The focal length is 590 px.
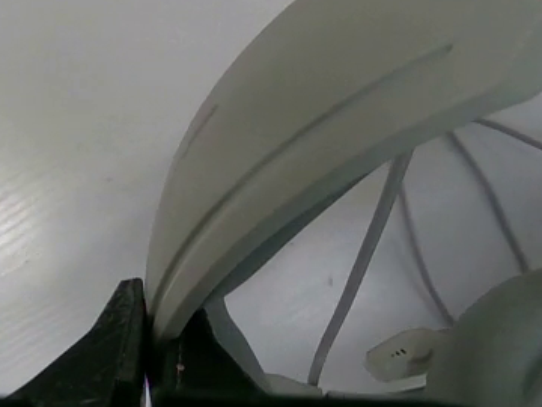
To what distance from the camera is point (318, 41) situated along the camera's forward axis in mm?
98

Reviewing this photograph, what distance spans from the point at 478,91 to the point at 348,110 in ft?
0.056

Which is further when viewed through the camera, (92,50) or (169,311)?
(92,50)

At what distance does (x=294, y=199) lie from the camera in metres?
0.089

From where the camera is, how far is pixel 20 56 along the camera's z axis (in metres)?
0.309

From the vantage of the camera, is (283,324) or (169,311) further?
(283,324)

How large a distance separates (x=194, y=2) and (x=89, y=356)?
0.946ft

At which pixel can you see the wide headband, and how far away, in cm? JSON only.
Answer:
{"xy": [354, 95], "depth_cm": 8.8}

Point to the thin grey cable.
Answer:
(357, 273)

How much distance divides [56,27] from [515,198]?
0.308m

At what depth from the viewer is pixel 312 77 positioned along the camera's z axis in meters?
0.095

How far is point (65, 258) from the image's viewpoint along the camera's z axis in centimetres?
31.4

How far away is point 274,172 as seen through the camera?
0.091 metres

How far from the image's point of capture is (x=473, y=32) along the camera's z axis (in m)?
0.084

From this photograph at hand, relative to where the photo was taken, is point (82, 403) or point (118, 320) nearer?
point (82, 403)

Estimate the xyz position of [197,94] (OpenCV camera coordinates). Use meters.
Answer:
(-0.042, -0.063, 0.342)

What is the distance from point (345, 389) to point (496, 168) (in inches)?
6.87

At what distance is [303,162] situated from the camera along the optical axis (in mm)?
89

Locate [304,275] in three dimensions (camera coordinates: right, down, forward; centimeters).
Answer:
(2.0, 4.3, 36.2)
